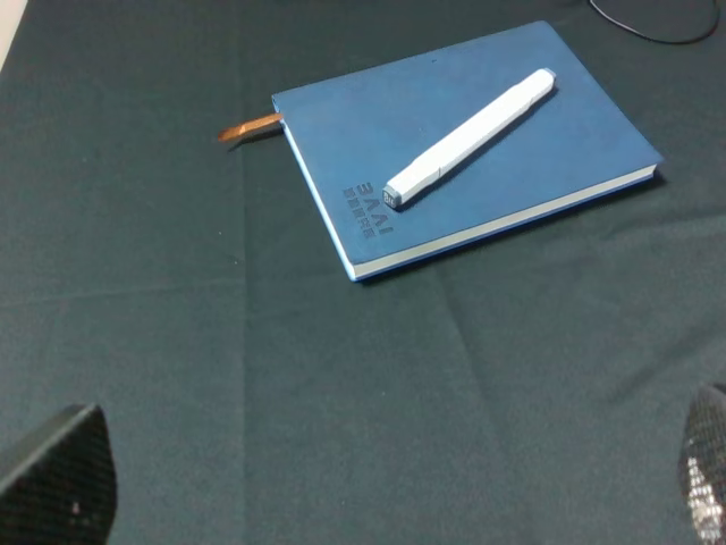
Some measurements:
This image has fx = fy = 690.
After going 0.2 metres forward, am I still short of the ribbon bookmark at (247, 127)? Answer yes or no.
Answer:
Yes.
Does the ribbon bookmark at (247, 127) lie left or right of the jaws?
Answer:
left
